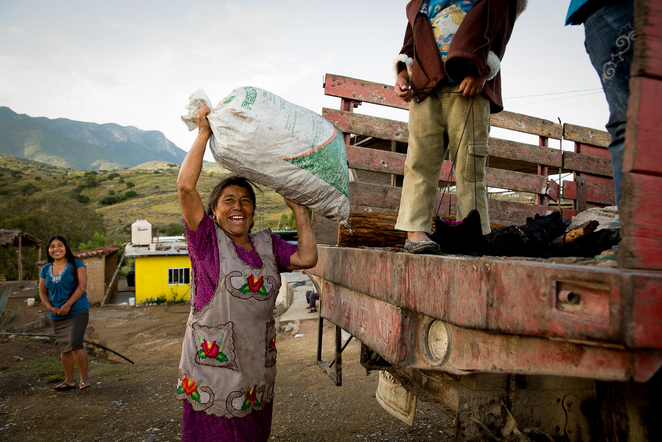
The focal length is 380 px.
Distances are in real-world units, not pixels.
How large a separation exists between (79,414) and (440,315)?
4569 mm

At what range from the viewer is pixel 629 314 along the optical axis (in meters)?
0.62

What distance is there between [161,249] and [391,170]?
19506mm

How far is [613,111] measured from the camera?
1353 millimetres

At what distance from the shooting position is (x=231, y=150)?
5.60ft

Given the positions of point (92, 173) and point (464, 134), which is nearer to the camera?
point (464, 134)

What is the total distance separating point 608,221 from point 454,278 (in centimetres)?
197

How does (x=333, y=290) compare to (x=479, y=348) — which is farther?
(x=333, y=290)

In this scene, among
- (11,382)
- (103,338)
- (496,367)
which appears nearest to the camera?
(496,367)

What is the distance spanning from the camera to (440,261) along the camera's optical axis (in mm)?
1092

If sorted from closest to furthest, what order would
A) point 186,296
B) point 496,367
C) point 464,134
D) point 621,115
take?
point 496,367 < point 621,115 < point 464,134 < point 186,296

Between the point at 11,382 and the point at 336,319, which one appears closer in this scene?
the point at 336,319

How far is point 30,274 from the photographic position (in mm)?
23500

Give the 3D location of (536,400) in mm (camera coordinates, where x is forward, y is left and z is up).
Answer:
(1290, -688, -603)

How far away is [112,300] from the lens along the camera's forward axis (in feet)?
66.7

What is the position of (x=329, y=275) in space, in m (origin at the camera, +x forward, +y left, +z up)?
(2.24, 0.01, -0.32)

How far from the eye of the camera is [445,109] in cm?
210

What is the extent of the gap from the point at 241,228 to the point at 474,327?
4.17 ft

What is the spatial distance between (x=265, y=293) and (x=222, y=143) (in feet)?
2.33

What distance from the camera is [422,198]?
202 cm

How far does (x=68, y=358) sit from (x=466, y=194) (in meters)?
5.19

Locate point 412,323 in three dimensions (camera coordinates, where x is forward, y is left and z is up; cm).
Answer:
(134, -28, -36)

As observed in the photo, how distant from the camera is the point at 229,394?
1.67 m
